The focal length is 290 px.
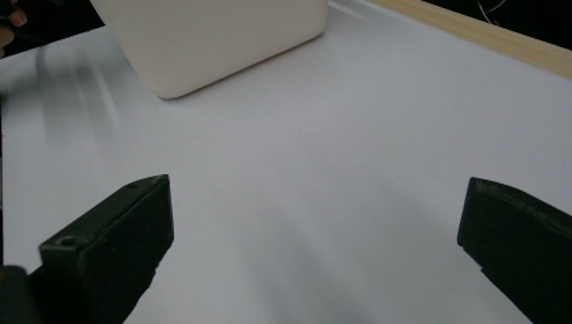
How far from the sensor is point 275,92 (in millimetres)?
324

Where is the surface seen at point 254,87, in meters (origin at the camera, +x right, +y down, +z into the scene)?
(-0.036, -0.085, 0.334)

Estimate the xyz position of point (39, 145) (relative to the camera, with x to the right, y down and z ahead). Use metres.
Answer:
(-0.262, -0.018, 0.311)

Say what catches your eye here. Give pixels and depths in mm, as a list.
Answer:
- bin (216, 34): 298 mm

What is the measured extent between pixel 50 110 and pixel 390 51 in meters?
0.41

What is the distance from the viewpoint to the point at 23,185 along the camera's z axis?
0.28m

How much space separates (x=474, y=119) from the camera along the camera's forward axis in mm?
265

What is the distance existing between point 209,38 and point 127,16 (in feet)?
0.25

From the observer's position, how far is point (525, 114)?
0.857 ft

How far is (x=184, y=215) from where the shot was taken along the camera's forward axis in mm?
234

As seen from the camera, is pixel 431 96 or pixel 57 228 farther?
pixel 431 96

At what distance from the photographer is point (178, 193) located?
0.25 m

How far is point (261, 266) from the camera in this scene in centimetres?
20.0

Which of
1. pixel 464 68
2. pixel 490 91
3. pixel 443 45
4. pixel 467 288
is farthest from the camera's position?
pixel 443 45

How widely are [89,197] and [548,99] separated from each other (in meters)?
0.43

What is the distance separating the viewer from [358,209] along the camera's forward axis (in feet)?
0.72

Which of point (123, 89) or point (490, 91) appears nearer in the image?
point (490, 91)

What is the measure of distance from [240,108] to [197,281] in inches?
7.05
